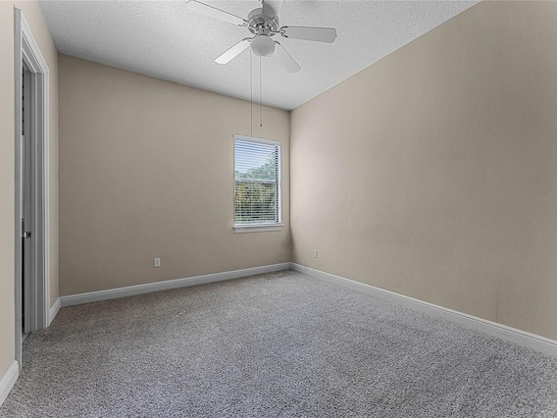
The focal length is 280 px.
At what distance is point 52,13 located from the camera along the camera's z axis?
8.30ft

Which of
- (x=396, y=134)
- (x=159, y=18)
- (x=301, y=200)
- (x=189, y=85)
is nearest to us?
(x=159, y=18)

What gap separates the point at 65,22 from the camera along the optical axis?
2.63m

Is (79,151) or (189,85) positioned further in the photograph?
(189,85)

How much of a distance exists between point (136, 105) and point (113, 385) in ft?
10.3

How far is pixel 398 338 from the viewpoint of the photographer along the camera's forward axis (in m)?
2.26

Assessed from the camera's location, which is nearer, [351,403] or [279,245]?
[351,403]

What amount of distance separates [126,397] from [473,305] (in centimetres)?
272

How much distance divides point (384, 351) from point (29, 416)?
2164 millimetres

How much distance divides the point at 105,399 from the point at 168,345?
628 mm

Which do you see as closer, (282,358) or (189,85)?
(282,358)

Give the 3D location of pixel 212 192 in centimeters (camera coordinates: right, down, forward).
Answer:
(-98, -24, 414)

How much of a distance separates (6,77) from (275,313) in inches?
107

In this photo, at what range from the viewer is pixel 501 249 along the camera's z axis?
2.20m

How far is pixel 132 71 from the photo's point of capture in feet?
11.6

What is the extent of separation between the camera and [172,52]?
3.08 m

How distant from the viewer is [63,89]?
3154 millimetres

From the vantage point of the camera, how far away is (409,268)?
295 cm

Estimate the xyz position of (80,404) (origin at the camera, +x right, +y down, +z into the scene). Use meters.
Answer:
(-1.08, 1.07, 1.55)

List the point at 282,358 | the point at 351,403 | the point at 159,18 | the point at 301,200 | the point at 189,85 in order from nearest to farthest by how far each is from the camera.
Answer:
the point at 351,403, the point at 282,358, the point at 159,18, the point at 189,85, the point at 301,200

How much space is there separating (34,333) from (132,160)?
6.66 ft

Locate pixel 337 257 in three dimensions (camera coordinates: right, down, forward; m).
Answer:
(0.86, 0.70, 3.92)

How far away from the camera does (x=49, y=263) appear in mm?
2648
